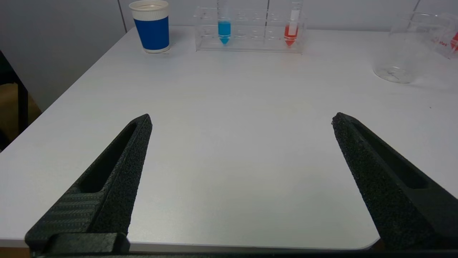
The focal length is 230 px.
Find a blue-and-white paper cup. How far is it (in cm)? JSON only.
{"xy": [151, 36], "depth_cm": 48.0}
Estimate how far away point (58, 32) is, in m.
0.711
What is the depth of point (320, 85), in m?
0.412
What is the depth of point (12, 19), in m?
0.686
